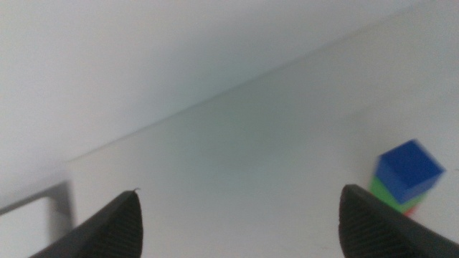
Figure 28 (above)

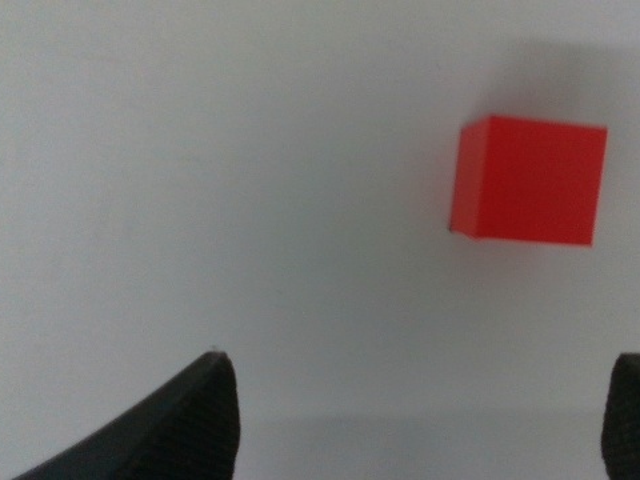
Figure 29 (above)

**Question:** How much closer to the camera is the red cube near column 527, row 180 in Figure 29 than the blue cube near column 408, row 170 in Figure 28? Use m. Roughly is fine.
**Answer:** 0.12 m

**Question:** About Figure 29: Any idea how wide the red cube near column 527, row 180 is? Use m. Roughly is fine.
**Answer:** 0.06 m

